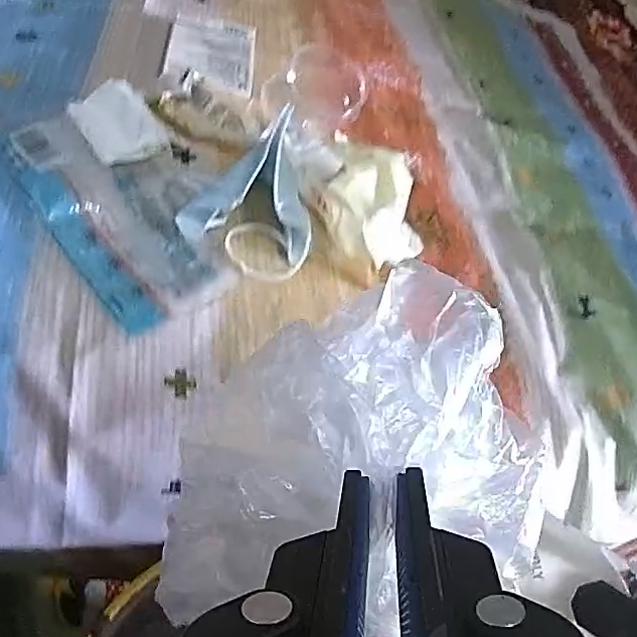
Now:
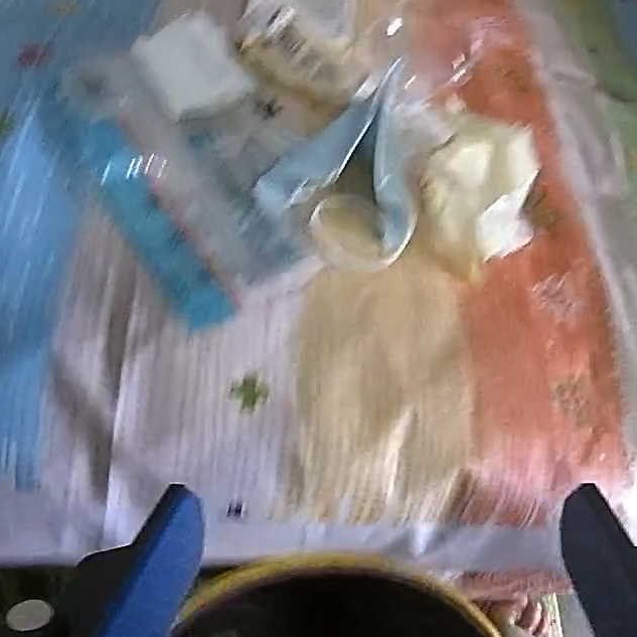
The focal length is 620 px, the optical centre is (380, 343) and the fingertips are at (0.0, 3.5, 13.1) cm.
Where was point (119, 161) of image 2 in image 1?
[61, 204]
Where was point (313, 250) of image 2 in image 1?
[228, 267]
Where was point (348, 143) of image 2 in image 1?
[247, 178]
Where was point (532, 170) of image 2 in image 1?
[409, 187]
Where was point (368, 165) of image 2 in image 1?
[270, 196]
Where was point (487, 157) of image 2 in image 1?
[374, 181]
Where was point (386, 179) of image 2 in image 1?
[282, 205]
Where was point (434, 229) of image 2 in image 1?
[332, 245]
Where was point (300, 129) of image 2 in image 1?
[212, 170]
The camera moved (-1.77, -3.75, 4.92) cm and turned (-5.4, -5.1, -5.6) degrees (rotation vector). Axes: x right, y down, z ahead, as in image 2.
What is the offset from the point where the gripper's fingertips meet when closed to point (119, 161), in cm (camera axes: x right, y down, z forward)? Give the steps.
Same point in image 1: (61, 204)
Lens distortion: too large to triangulate
Estimated depth ≈ 27.5 cm
Right of the camera ≈ -12.8 cm
Down from the camera ≈ -8.9 cm
From the fingertips = (right, down, depth) − fingertips = (-12.8, -8.9, 27.5) − (0.0, 3.5, 13.1) = (-12.8, -12.4, 14.4) cm
Between the fingers? no
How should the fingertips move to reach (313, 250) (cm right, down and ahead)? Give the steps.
Same point in image 1: (228, 267)
Lens distortion: small
Without the rotation = (228, 267) rotated by (5.4, 5.1, 5.6) degrees = (294, 197)
Parallax in y = 197 − 250 = -53 px
Pixels from centre = 197 − 343 = -146 px
Depth = (focal length × move down − pixels from centre × move ahead) / parallax = (620 × (-3.75) − (-146) × 4.92) / (-53) = (-2325 − (-718.32)) / (-53) = -1606.68 / (-53) = 30.3 cm
Right of the camera = (x − centre x) × depth / focal length = (313 − 380) × 30.3 / 620 = -3.3 cm
Down from the camera = (y − centre y) × depth / focal length = (250 − 343) × 30.3 / 620 = -4.5 cm
From the fingertips = (right, down, depth) − fingertips = (-3.3, -4.5, 30.3) − (0.0, 3.5, 13.1) = (-3.3, -8.0, 17.2) cm
Between the fingers? no
